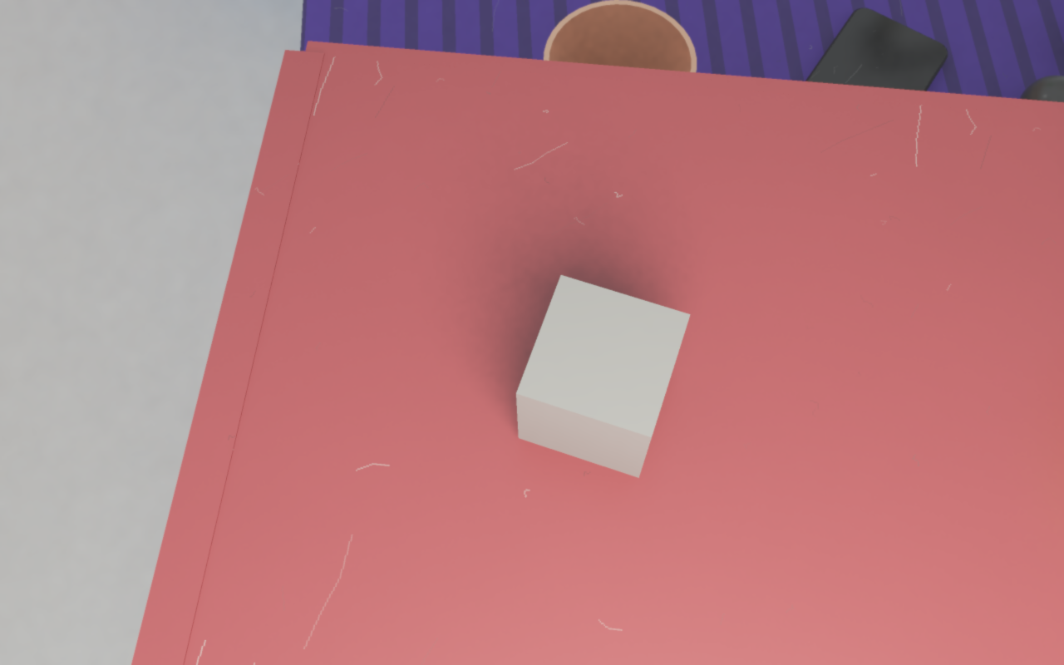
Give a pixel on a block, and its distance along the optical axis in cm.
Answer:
[598, 375], 18.8 cm

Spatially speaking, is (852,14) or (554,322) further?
(852,14)

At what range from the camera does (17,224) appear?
5.381 feet

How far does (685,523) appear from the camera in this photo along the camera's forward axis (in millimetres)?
202

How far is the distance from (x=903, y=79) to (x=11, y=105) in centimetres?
153.1

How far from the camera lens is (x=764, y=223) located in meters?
0.229

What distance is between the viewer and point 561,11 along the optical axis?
73.1cm

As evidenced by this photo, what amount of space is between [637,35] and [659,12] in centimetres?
2.3

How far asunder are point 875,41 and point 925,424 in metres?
0.563

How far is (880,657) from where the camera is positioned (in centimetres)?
19.2

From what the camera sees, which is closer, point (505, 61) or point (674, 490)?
point (674, 490)

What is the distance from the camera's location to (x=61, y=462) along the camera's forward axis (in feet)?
4.862

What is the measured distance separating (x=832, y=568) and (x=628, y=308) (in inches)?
2.48

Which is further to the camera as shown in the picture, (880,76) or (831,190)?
(880,76)

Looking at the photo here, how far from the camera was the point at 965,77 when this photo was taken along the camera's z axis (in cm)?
70.6

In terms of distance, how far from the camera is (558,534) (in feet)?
0.662

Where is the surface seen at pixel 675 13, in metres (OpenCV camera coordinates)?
(0.100, -0.221, 0.729)

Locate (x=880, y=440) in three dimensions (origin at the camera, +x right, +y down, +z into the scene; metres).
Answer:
(0.069, 0.021, 0.209)
